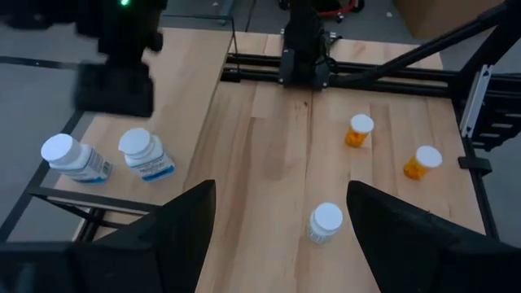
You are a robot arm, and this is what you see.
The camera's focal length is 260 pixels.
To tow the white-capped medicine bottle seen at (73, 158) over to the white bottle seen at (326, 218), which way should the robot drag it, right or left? Right.
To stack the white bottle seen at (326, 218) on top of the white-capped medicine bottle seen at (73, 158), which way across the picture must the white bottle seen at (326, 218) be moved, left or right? Left.
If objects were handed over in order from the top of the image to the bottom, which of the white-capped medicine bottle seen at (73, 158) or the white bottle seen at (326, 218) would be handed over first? The white-capped medicine bottle.
